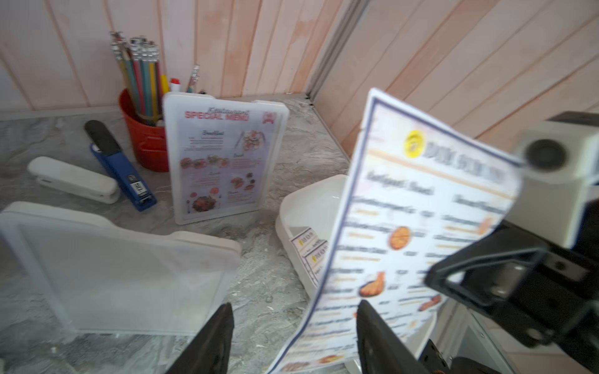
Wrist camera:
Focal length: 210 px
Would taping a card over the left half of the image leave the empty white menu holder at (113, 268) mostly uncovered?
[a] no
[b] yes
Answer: a
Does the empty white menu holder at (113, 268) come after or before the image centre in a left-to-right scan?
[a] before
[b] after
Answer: a
